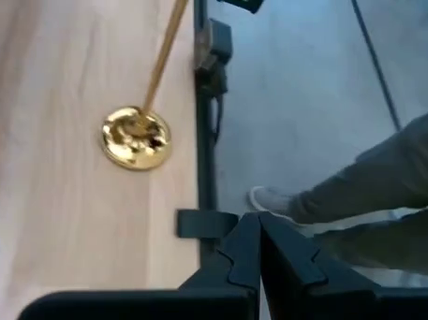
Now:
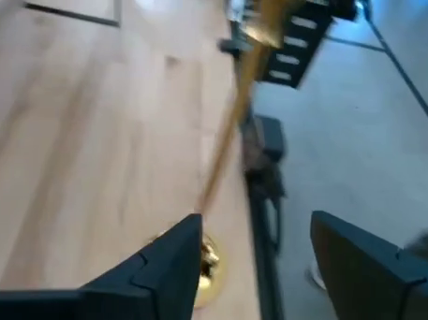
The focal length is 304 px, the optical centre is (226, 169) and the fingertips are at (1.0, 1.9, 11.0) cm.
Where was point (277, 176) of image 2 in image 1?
[223, 75]
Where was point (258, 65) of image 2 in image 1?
out of view
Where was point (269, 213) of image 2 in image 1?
[212, 110]
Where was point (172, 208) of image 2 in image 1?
[127, 92]
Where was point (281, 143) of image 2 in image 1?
[230, 47]
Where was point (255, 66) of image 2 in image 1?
out of view
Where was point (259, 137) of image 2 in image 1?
[210, 37]
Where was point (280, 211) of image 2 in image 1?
[221, 107]
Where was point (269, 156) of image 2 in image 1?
[216, 56]
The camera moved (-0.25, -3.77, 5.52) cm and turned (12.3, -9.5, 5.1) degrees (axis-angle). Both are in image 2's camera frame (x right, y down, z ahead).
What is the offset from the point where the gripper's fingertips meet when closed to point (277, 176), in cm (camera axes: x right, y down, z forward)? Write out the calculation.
Same point in image 1: (223, 75)
Lens distortion: small
Corrected for the turn = (223, 75) rotated by (-12.3, 9.5, -5.1) degrees = (268, 141)
Parallax in y = 141 − 176 = -35 px
Pixels from centre = 141 − 169 = -28 px
Depth = (focal length × move down − pixels from centre × move ahead) / parallax = (304 × (-3.77) − (-28) × 5.52) / (-35) = (-1146.08 − (-154.56)) / (-35) = -991.52 / (-35) = 28.3 cm
Right of the camera = (x − centre x) × depth / focal length = (277 − 226) × 28.3 / 304 = 4.7 cm
Down from the camera = (y − centre y) × depth / focal length = (176 − 169) × 28.3 / 304 = 0.7 cm
From the fingertips = (right, down, depth) − fingertips = (4.7, 0.7, 28.3) − (1.0, 1.9, 11.0) = (3.7, -1.2, 17.3) cm
Between the fingers? no
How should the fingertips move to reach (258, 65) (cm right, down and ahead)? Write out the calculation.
Same point in image 1: out of view, so can't triangulate
Estimated depth ≈ 10.3 cm
Right of the camera = (x − centre x) × depth / focal length = (258 − 226) × 10.3 / 304 = 1.1 cm
Down from the camera = (y − centre y) × depth / focal length = (65 − 169) × 10.3 / 304 = -3.5 cm
From the fingertips = (right, down, depth) − fingertips = (1.1, -3.5, 10.3) − (1.0, 1.9, 11.0) = (0.1, -5.4, -0.7) cm
Between the fingers? no
